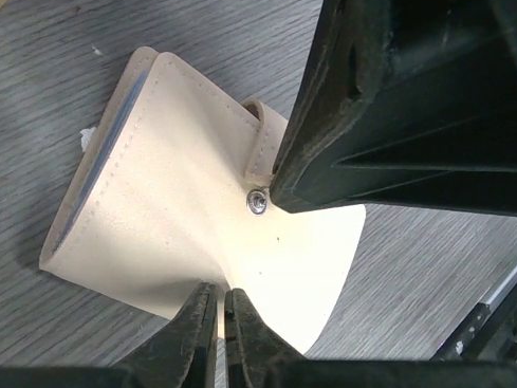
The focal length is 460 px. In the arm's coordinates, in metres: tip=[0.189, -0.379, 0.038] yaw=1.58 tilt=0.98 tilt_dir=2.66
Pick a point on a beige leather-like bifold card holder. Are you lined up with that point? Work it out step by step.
Beige leather-like bifold card holder: pixel (190, 222)
Going straight down, the gripper lands at: (184, 287)
Gap right in the image ≈ -0.012 m
Gap up in the image ≈ 0.024 m
Image right, in the arm's axes = (cos(yaw), sin(yaw)) = (cos(1.58), sin(1.58)) = (-0.009, 1.000)
Image up, in the arm's axes = (-sin(yaw), cos(yaw)) = (-1.000, -0.009)
Move = gap right * image right + gap up * image up = -0.012 * (-0.009, 1.000) + 0.024 * (-1.000, -0.009) = (-0.024, -0.012) m
New position = tip + move = (0.189, -0.379) + (-0.024, -0.012) = (0.165, -0.391) m
Length of the move = sqrt((-0.024)^2 + (-0.012)^2) = 0.027 m
Lined up (within 0.02 m)? 0.027 >= 0.02, so no
